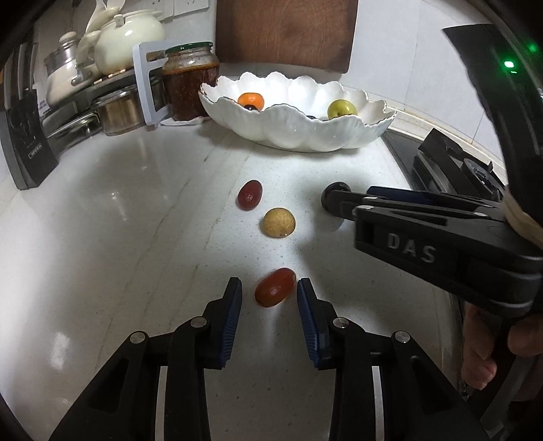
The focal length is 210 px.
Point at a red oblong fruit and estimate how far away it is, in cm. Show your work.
Position in the image: (280, 284)
Opposite edges: (266, 277), (285, 297)
Size in the image = √((285 - 266)² + (297 - 277)²) = 28 px
True size ≈ 1.7 cm
Distance = focal length · true size / size in the image = 210 · 1.7 / 28 = 12.8 cm
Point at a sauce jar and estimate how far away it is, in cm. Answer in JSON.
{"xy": [191, 64], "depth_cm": 23.5}
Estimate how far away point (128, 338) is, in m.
0.06
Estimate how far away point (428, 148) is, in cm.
24.0
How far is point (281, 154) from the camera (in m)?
0.24
